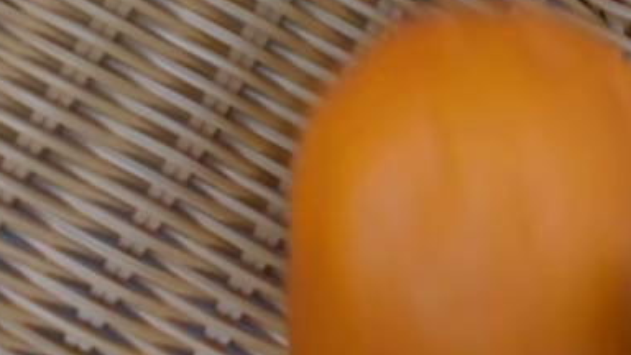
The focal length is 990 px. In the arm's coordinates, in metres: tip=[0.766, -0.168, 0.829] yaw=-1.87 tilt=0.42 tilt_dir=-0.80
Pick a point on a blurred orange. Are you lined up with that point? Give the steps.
Blurred orange: at (490, 221)
Where the gripper would land: (268, 248)
Gap right in the image ≈ 0.025 m
Gap up in the image ≈ 0.008 m
Image right, in the arm's axes = (cos(yaw), sin(yaw)) = (cos(-1.87), sin(-1.87)) = (-0.295, -0.956)
Image up, in the arm's axes = (-sin(yaw), cos(yaw)) = (0.956, -0.295)
Move = gap right × image right + gap up × image up = 0.025 × (-0.295, -0.956) + 0.008 × (0.956, -0.295) = (0.000, -0.026) m
Goal = tip + move = (0.766, -0.168) + (0.000, -0.026) = (0.766, -0.194) m
Length of the move = √(0.000² + (-0.026)²) = 0.026 m
Lined up (within 0.02 m)? 0.026 ≥ 0.02, so no
